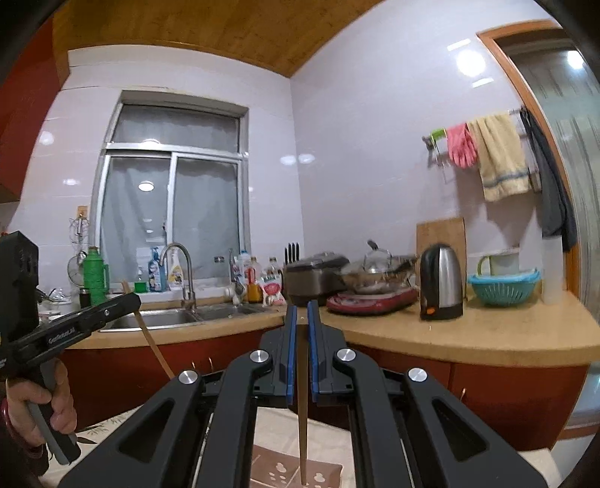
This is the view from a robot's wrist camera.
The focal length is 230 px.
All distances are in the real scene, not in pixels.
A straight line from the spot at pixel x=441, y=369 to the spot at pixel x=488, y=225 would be 68.6 centimetres long.
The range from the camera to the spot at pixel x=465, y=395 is 35.5 centimetres.
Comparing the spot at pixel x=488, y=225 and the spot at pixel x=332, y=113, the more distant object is the spot at pixel x=332, y=113.
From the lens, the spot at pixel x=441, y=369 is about 41.3 centimetres away.
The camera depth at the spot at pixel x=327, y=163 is 155.4 centimetres.
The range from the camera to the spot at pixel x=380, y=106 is 113.3 centimetres.
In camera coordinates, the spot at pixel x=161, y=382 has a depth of 62.8 centimetres.
